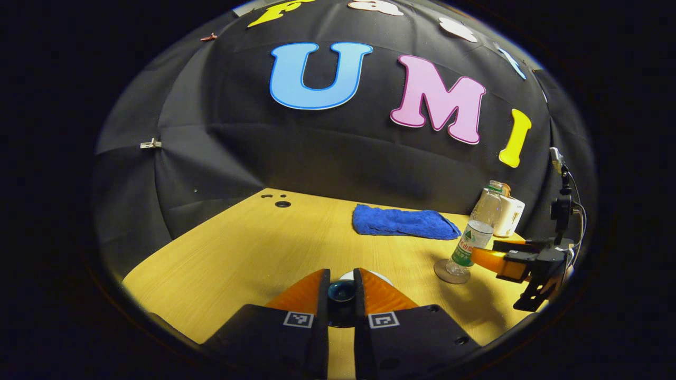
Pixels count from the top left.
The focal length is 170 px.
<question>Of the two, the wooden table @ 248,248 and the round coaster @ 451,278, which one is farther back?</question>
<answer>wooden table</answer>
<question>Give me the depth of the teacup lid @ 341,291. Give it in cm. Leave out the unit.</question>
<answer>11.2</answer>
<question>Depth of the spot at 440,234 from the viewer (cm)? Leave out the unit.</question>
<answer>42.7</answer>
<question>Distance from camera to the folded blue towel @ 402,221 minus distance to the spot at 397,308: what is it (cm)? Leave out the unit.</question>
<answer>41.1</answer>
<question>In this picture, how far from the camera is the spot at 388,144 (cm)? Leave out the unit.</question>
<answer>51.0</answer>
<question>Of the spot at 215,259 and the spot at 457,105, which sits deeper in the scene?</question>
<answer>spot at 457,105</answer>
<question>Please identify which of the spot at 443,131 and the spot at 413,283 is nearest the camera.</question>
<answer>spot at 413,283</answer>
